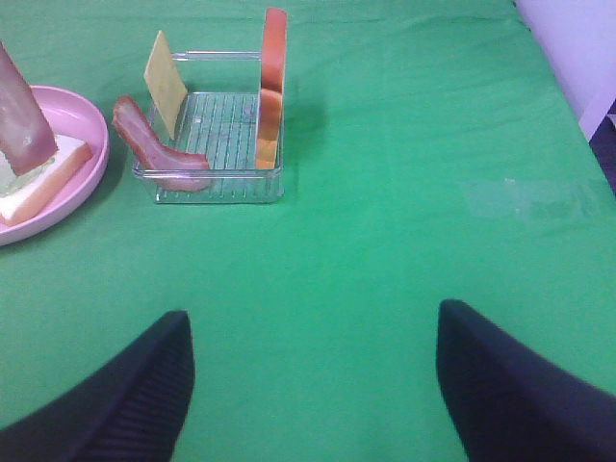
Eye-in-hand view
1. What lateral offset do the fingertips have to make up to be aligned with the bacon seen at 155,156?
left 13.4 cm
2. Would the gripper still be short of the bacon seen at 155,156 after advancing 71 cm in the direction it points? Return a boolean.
false
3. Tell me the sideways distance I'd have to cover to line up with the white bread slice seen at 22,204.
left 24.9 cm
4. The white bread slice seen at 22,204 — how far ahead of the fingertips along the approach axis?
31.4 cm
